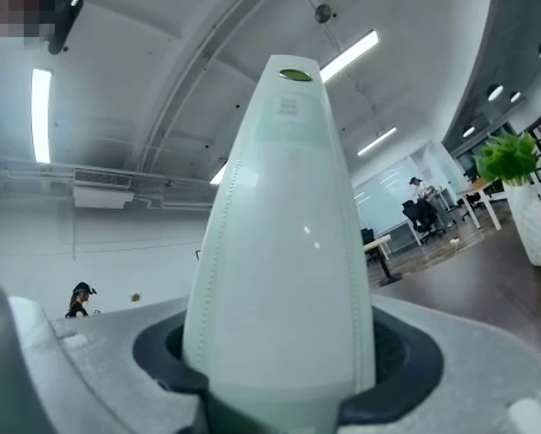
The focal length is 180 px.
Seen from the camera, the spot at pixel (434, 200) lies at a depth of 3.33 m.
From the viewpoint of this photo, the spot at pixel (132, 121) is 2.15 m away.
Checking the spot at pixel (134, 274) against the spot at pixel (190, 159), the farther from the camera turns out to be the spot at pixel (190, 159).
Depth comparison of the spot at pixel (231, 55) and the spot at pixel (336, 109): the farther is the spot at pixel (336, 109).
In camera coordinates, the spot at pixel (406, 225) has a depth of 4.33 m.
